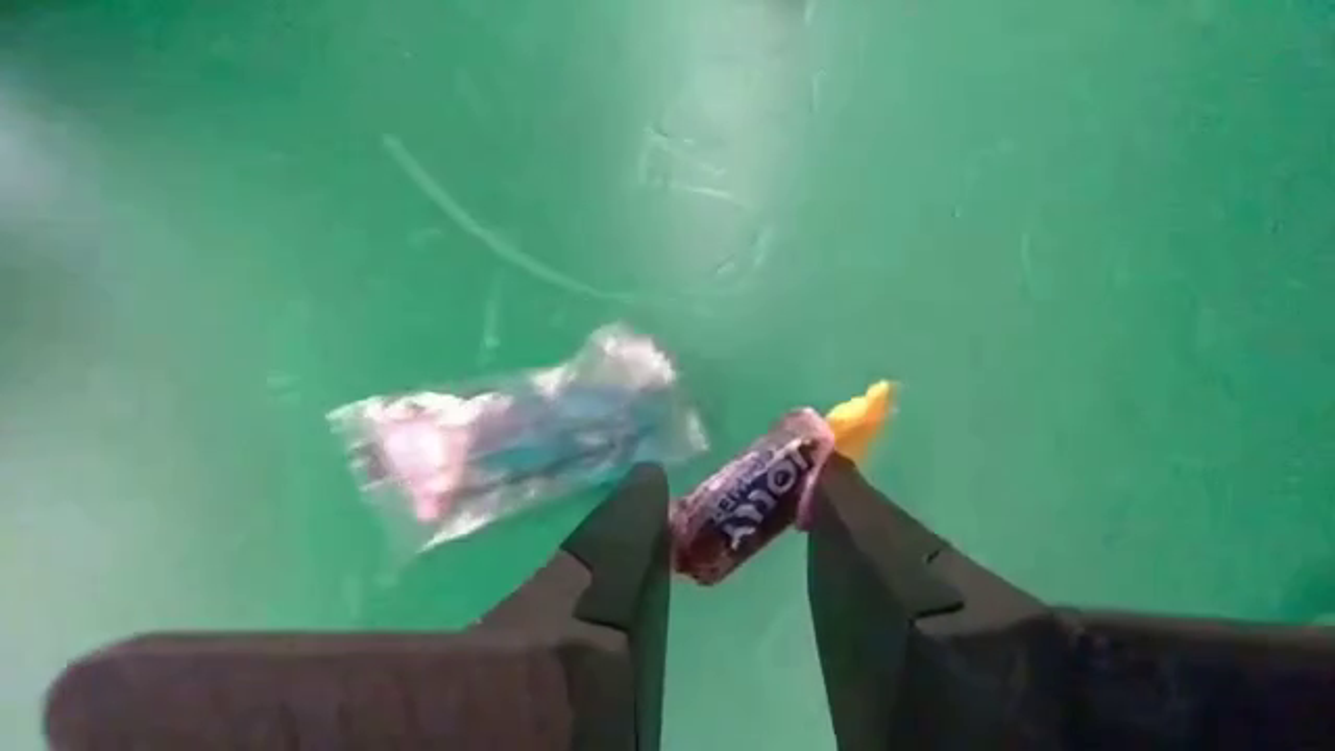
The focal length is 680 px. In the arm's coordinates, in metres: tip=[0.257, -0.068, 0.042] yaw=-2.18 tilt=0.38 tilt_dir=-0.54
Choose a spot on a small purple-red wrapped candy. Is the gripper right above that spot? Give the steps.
Small purple-red wrapped candy: at (745, 501)
Where the gripper would land: (734, 499)
Offset right in the image ≈ 0.001 m
Offset up in the image ≈ 0.000 m
Image right, in the arm's axes = (cos(yaw), sin(yaw)) = (cos(-2.18), sin(-2.18)) = (-0.572, -0.820)
Image up, in the arm's axes = (-sin(yaw), cos(yaw)) = (0.820, -0.572)
Move = offset right × image right + offset up × image up = 0.001 × (-0.572, -0.820) + 0.000 × (0.820, -0.572) = (-0.001, -0.001) m
Target = tip + move = (0.257, -0.068) + (-0.001, -0.001) = (0.256, -0.069) m
Distance to move = √((-0.001)² + (-0.001)²) = 0.001 m
Lined up (within 0.02 m)? 0.001 < 0.02, so yes
